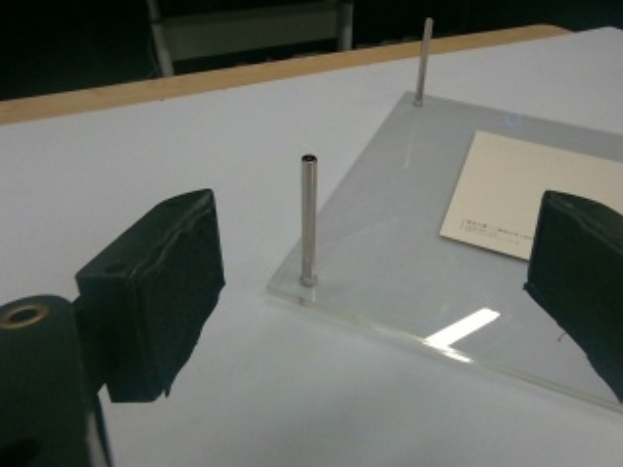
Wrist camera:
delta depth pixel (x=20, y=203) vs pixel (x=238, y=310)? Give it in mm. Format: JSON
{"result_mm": 59}

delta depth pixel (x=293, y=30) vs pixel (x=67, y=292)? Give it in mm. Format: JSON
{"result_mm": 1585}

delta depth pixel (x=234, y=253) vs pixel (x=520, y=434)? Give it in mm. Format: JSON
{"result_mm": 74}

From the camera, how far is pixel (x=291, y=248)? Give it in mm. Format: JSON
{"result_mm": 223}

